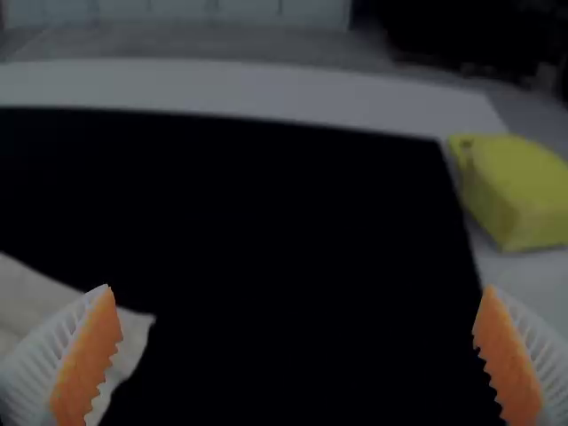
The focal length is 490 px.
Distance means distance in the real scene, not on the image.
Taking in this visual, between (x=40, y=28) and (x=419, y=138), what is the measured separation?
11.966 ft

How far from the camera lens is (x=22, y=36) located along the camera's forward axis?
10.210 ft

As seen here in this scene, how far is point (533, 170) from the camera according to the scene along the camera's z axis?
0.61 meters

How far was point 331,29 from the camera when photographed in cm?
327.3

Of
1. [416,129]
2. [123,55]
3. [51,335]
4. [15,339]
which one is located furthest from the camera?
[123,55]

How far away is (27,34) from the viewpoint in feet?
10.36

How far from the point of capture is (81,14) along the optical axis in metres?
3.27

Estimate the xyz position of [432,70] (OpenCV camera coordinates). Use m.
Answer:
(0.910, -0.971, 2.898)

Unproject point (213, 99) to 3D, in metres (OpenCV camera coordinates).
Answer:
(-0.140, -0.222, 0.862)

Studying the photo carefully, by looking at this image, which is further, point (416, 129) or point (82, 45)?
point (82, 45)

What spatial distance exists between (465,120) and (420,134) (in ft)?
0.47

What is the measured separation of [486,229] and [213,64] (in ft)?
2.20

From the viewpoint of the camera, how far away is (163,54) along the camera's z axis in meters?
2.75

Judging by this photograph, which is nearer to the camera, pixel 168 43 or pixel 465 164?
pixel 465 164

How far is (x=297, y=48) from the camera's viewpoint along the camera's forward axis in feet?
9.62

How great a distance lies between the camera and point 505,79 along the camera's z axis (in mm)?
2985

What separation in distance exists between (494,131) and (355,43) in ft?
8.00

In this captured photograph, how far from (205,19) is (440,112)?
9.359 ft

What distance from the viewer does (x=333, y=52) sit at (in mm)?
2922

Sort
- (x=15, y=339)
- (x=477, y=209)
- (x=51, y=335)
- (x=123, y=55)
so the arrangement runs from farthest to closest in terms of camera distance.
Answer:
(x=123, y=55), (x=477, y=209), (x=15, y=339), (x=51, y=335)

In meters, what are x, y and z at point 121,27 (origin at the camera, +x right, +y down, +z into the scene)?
(-1.244, -1.433, 3.140)

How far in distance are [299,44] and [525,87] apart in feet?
5.26

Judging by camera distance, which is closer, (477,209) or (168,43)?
(477,209)
